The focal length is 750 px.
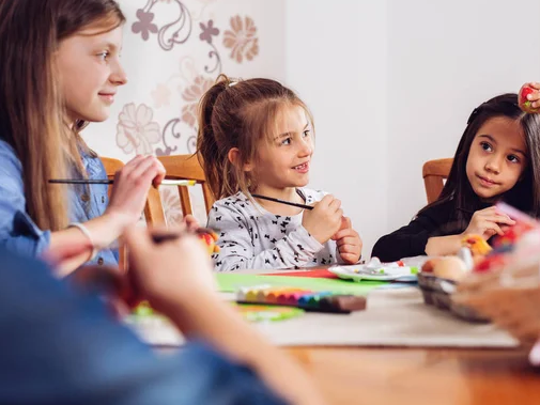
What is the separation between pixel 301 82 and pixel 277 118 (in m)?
1.06

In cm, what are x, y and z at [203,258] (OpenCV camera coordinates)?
(-3, 3, 39)

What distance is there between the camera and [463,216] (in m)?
1.87

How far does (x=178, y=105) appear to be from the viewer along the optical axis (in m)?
2.64

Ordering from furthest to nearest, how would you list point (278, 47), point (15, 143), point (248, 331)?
point (278, 47)
point (15, 143)
point (248, 331)

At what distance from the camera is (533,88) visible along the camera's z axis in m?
1.68

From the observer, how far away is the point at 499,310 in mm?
487

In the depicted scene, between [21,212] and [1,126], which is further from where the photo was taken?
[1,126]

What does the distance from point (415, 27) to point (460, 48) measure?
24cm

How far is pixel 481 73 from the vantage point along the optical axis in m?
2.83

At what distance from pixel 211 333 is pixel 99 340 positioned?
11 cm

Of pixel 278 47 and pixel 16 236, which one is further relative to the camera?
pixel 278 47

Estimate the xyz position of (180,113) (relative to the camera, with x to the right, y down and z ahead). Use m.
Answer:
(-0.31, -0.31, 2.64)

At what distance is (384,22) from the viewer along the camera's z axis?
3.16 m

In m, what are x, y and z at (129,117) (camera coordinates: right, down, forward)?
(-0.47, -0.29, 2.53)

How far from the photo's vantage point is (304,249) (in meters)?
1.73

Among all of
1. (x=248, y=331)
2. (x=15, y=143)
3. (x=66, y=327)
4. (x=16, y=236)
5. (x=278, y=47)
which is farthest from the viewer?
(x=278, y=47)

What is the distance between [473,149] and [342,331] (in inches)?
51.4

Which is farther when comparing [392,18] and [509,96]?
[392,18]

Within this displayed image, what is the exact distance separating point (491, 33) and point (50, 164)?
2.05 m

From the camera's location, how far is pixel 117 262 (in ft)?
4.77

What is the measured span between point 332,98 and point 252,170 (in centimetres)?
115

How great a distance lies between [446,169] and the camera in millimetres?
2059
